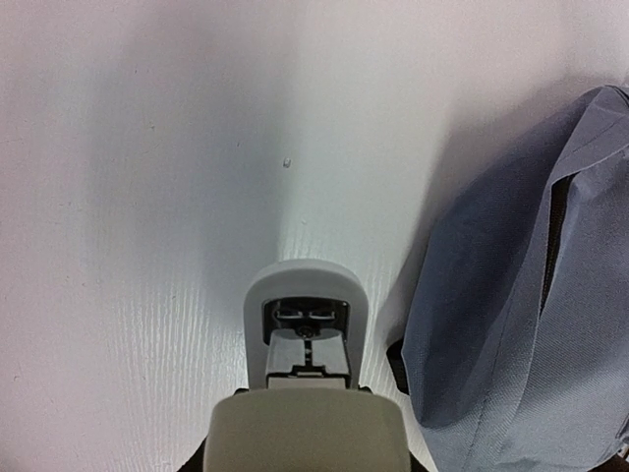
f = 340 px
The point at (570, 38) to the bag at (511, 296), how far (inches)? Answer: 10.1 inches
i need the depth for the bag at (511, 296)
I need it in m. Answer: 0.130 meters
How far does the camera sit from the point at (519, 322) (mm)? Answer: 119 millimeters
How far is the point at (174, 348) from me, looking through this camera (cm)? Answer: 16.7 centimeters
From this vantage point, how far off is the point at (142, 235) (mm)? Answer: 156 millimeters
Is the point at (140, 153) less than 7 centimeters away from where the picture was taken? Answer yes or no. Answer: no
